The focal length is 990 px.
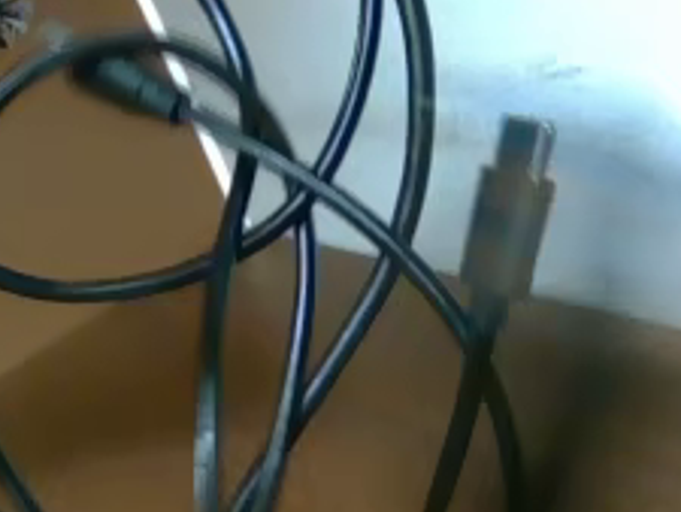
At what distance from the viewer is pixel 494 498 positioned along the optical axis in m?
0.563

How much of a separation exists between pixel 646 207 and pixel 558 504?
0.196 m

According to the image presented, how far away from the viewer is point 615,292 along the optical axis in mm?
691

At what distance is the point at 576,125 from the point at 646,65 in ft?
0.230

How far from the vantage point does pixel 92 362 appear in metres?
0.931

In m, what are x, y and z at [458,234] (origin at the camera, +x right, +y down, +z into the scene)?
(0.090, -0.014, 0.801)

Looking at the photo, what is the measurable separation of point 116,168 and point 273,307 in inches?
10.37

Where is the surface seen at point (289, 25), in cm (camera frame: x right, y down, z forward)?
(-4.6, -18.9, 84.5)

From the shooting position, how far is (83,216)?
1.017 meters

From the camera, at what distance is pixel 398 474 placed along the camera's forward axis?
0.613 metres

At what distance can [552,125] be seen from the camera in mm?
661

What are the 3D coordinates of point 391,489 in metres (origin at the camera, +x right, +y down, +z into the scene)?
(0.030, 0.143, 0.600)

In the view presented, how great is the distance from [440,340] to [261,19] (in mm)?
329

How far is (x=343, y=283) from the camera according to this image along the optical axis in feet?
2.901

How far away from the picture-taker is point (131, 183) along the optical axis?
1.044 metres

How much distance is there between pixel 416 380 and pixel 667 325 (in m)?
0.166

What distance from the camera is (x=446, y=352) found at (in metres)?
0.721
